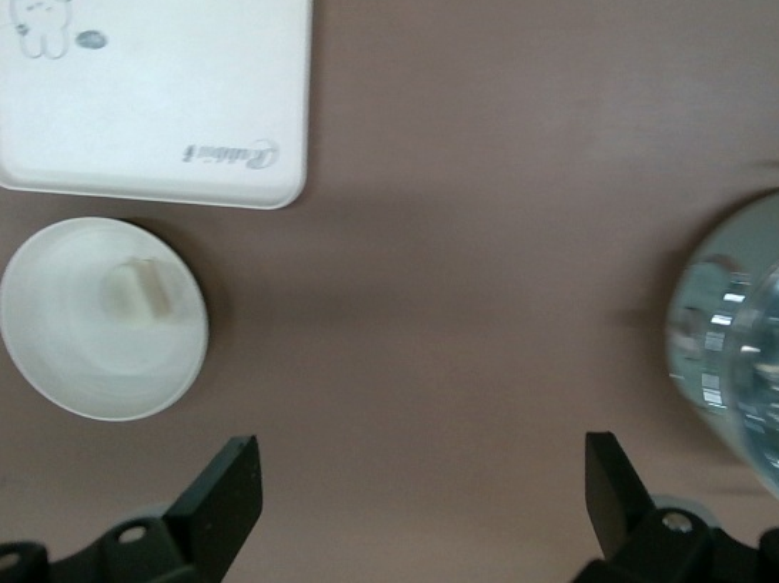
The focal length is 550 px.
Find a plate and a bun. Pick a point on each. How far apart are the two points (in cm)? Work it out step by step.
Plate: pixel (72, 341), depth ≈ 53.1 cm
Bun: pixel (137, 287), depth ≈ 52.0 cm
Offset in the image plane ≈ 8.9 cm
Depth offset = 53.1 − 52.0 = 1.1 cm
Total distance = √(offset in the image plane² + depth offset²) = √(8.9² + 1.1²) = 9.0 cm
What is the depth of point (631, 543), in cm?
9.9
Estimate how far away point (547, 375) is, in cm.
52.3
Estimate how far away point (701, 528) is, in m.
0.10
